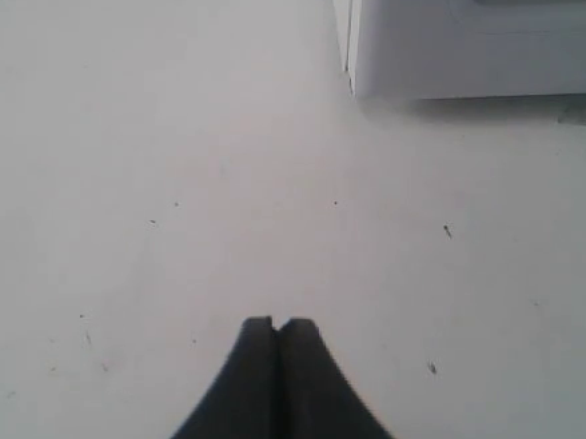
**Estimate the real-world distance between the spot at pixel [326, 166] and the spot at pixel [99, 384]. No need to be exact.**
6 in

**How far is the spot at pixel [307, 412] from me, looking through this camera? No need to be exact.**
The spot at pixel [307, 412] sits about 3 in away.

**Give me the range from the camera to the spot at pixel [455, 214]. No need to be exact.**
It's 12 in away.

